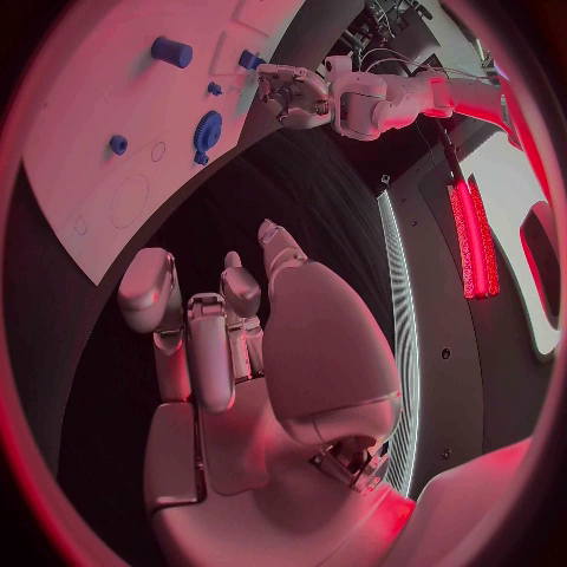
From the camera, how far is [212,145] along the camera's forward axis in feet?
0.712

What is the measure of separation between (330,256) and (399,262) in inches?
44.67

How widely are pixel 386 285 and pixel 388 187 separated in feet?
5.983

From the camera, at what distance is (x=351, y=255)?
3.626 feet

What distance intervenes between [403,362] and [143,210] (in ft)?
4.999

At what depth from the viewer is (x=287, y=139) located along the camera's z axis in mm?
1288

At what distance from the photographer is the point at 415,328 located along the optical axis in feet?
3.283

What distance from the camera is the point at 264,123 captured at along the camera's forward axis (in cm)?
41.3

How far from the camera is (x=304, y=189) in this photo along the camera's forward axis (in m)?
1.060

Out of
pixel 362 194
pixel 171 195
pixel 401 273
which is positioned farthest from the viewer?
pixel 362 194

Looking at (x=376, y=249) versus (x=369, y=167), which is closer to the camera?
(x=376, y=249)

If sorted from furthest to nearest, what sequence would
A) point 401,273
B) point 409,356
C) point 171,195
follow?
point 401,273
point 409,356
point 171,195

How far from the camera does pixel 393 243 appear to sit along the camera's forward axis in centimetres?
163.4

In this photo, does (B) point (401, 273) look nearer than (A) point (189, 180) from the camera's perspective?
No

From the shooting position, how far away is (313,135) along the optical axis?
6.041 feet

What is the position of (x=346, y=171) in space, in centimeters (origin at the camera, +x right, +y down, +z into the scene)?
(97.3, -128.4, 195.0)

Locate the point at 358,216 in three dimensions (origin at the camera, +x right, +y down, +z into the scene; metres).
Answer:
(0.840, -0.565, 1.501)

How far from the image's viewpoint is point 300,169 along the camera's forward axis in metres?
1.159

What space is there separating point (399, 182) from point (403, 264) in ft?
4.942

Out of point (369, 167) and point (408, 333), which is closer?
point (408, 333)

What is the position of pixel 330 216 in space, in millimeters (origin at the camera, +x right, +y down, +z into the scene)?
(387, -404, 1124)

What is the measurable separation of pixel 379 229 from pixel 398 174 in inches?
47.08

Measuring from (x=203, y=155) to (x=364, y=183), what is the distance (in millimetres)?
2971
